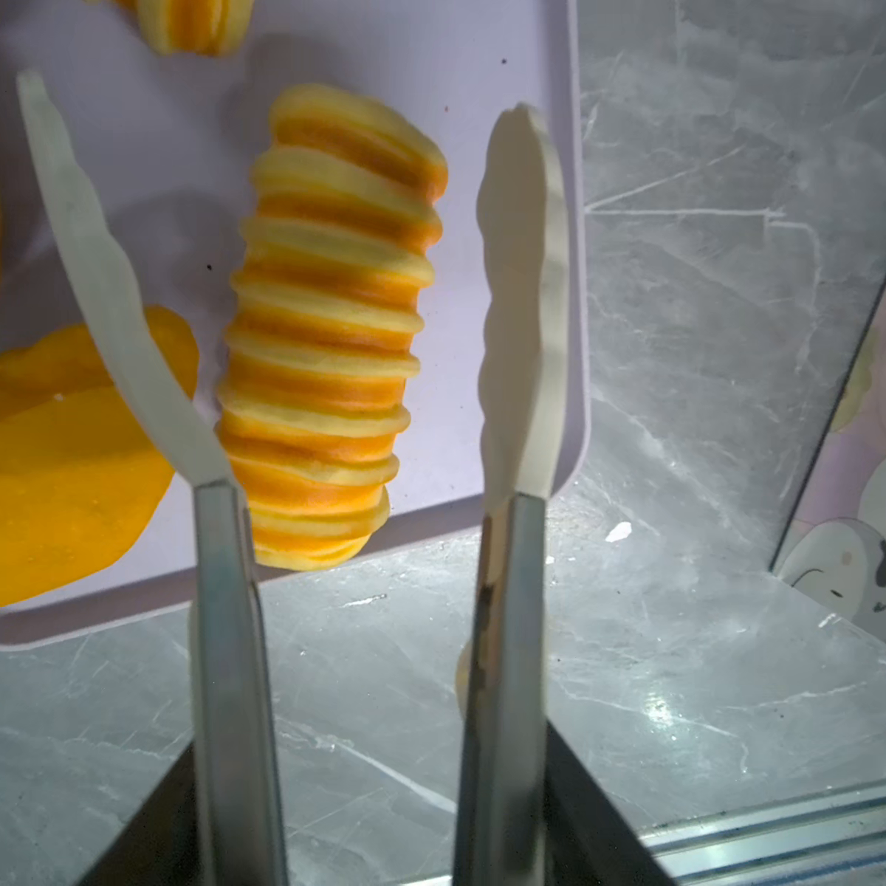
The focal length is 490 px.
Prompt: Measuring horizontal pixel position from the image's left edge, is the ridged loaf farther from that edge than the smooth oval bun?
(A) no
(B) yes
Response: (B)

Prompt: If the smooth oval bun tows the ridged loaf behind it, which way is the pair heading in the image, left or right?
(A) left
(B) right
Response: (A)

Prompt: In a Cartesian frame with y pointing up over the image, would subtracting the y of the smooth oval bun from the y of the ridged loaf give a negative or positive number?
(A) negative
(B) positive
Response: (B)

